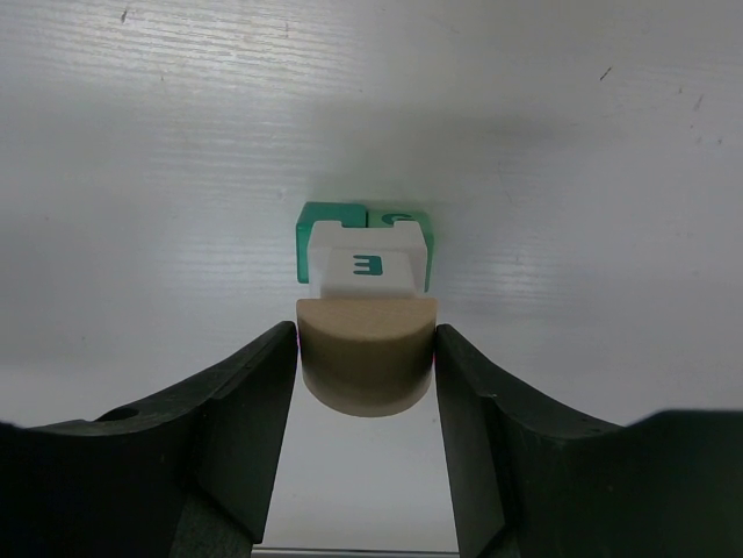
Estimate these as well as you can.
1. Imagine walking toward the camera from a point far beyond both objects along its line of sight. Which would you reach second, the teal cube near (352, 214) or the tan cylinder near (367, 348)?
The tan cylinder.
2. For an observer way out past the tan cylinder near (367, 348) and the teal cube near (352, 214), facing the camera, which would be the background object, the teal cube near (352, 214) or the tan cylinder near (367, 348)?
The tan cylinder.
